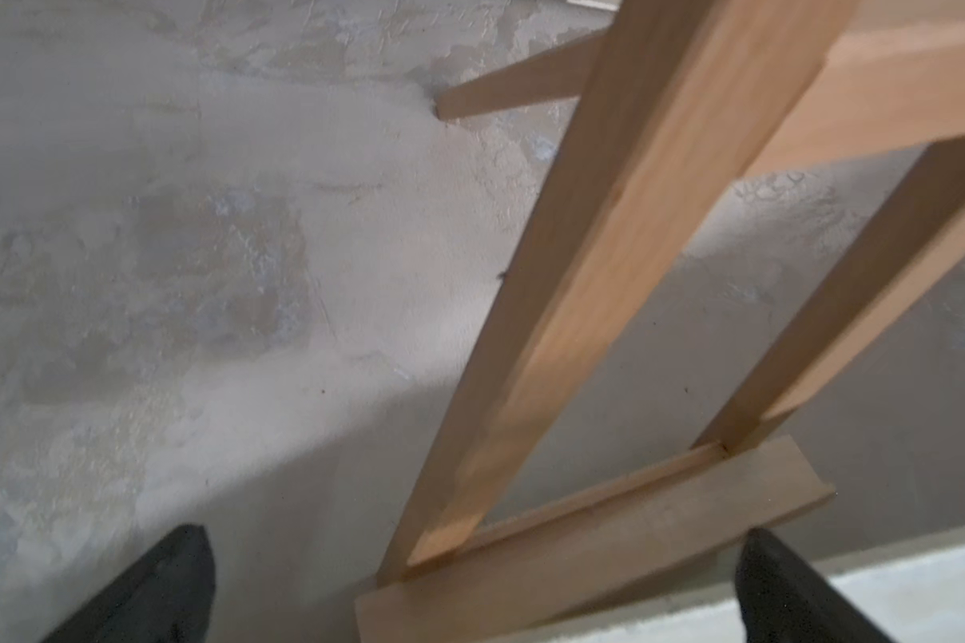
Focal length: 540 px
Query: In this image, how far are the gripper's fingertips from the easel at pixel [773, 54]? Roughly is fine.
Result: roughly 9cm
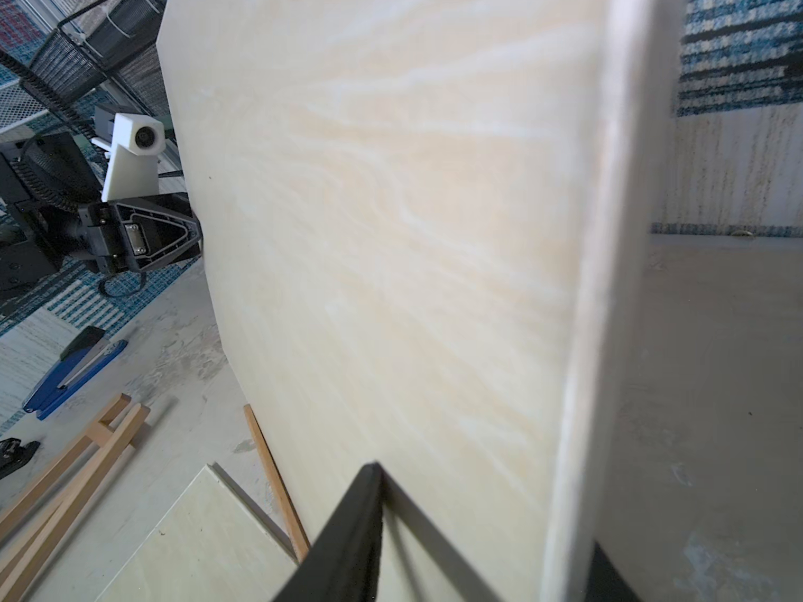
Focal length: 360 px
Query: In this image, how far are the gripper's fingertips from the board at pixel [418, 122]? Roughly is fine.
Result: roughly 8cm
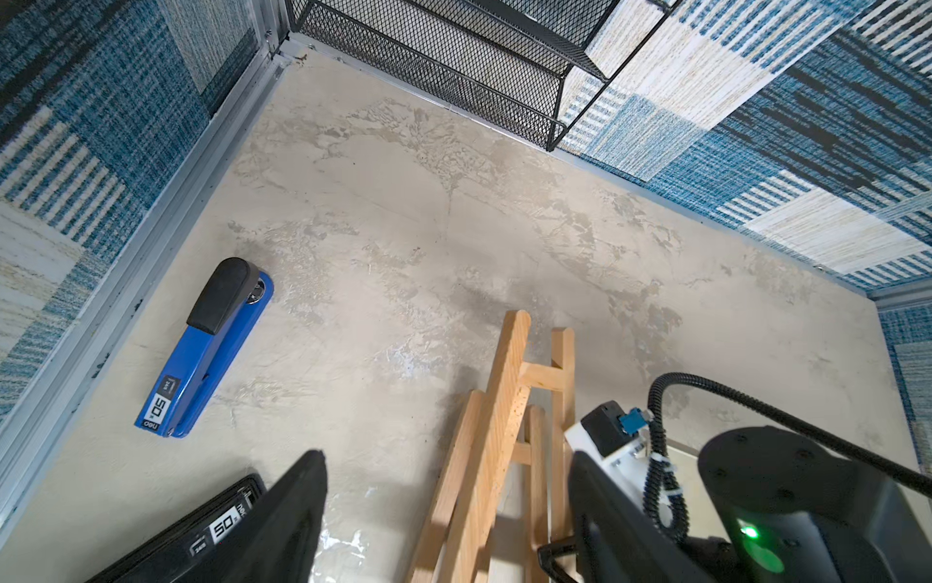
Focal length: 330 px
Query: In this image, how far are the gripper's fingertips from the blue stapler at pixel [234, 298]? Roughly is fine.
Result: roughly 27cm
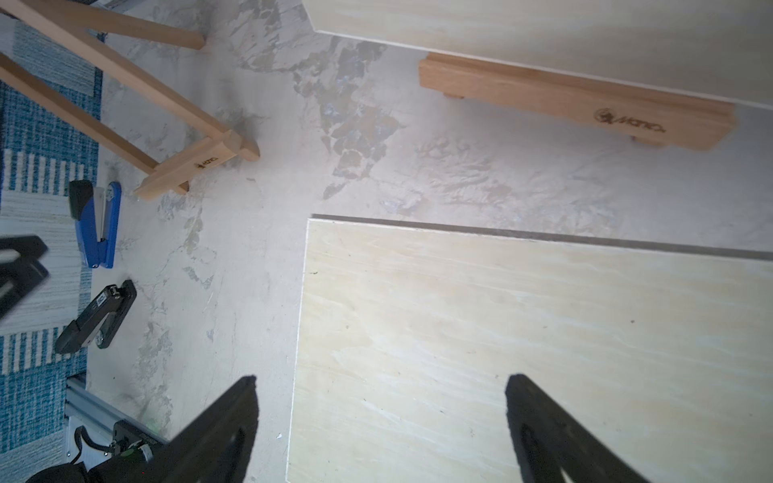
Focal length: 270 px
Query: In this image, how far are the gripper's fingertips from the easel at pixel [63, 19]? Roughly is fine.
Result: roughly 38cm
